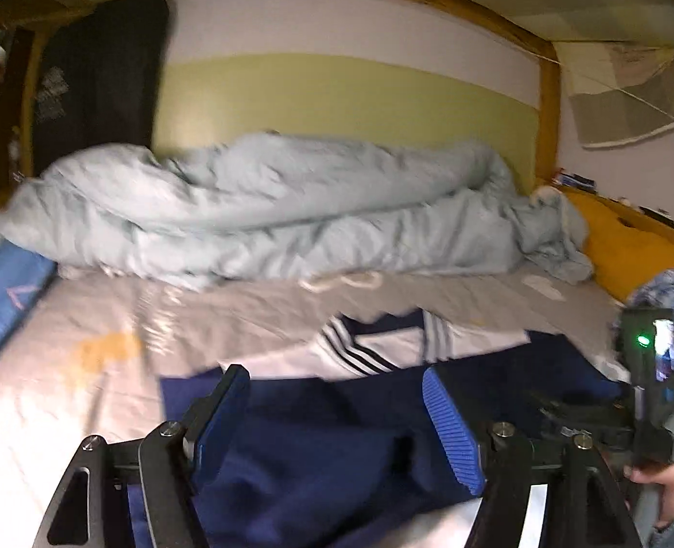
**Question:** Does the spot at column 532, row 379 or the spot at column 280, row 285 sit farther from the camera?
**Answer:** The spot at column 280, row 285

**Question:** Checking: how far is the spot at column 255, row 207 from my camera right now?
**Answer:** 19.8 inches

**Question:** camera to the spot at column 420, row 484 distance pls
**Answer:** 7.2 inches

**Question:** In terms of distance to the camera, which is greater: the spot at column 420, row 156 or the spot at column 409, row 360?
**Answer:** The spot at column 420, row 156

**Question:** What's the as-the-crow-flies distance from the spot at column 420, row 484 to the spot at column 255, row 207?
**Answer:** 18.7 inches

**Question:** If I'm looking through this camera, how far away is the spot at column 267, row 66?
**Answer:** 28.9 inches

